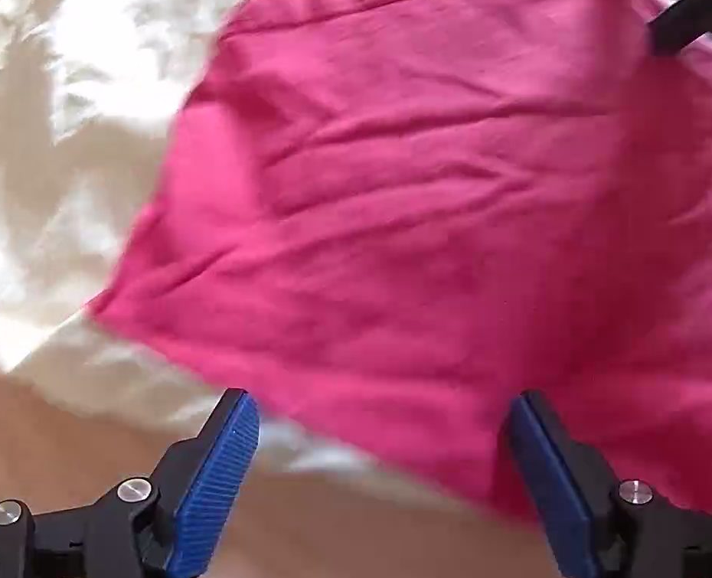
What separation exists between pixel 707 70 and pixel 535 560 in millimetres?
201

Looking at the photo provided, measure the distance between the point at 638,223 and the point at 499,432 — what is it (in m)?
0.08

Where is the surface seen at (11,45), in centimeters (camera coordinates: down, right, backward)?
(-23.3, -34.3, -32.6)

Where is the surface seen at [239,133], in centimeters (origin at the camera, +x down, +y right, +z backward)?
(-6.0, -4.6, -17.2)

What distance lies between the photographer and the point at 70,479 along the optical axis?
179 millimetres

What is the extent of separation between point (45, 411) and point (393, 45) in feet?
0.77

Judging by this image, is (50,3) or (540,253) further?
(50,3)

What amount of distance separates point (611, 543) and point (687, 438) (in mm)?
77

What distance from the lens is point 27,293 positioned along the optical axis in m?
0.22

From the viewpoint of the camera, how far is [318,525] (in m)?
0.15

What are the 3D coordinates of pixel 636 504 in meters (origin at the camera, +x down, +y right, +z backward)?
(0.038, 0.048, -0.065)

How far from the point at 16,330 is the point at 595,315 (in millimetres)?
276

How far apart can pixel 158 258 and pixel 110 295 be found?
0.99 inches

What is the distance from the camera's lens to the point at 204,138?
0.568 ft

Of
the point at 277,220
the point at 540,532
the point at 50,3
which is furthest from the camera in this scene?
the point at 50,3

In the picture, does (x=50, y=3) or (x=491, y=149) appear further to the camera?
(x=50, y=3)

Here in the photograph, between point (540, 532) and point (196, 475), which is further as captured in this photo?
point (540, 532)

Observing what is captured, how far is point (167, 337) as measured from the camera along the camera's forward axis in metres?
0.16

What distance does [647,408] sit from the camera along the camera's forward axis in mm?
119

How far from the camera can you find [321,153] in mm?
163

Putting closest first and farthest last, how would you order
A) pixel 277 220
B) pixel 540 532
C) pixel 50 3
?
pixel 540 532, pixel 277 220, pixel 50 3

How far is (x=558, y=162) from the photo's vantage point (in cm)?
14.8

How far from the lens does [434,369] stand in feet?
0.47
